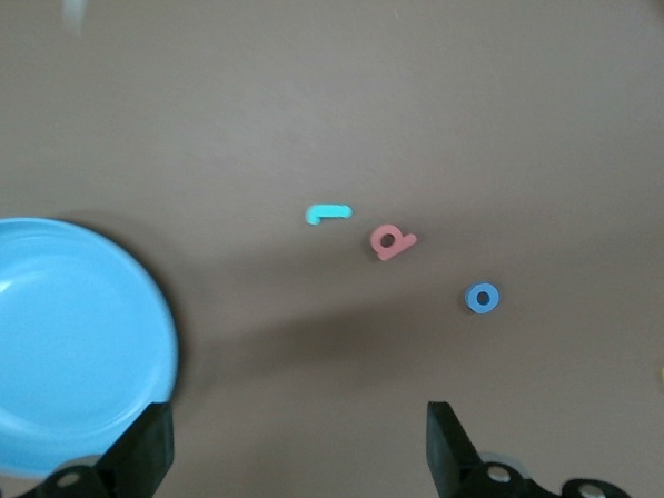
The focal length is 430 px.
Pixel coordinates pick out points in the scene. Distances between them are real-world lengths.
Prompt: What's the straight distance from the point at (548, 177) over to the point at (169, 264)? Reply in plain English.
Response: The point at (548, 177) and the point at (169, 264) sit about 30.4 cm from each other.

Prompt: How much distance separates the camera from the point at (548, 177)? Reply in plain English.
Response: The camera sees the point at (548, 177) at a depth of 33.9 cm.

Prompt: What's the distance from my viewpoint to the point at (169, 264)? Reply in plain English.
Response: The point at (169, 264) sits 33.1 cm from the camera.

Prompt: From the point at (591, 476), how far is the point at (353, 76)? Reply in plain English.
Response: The Euclidean distance from the point at (591, 476) to the point at (353, 76) measures 39.4 cm.

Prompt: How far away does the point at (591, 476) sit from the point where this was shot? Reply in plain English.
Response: The camera is separated from the point at (591, 476) by 37.7 cm.

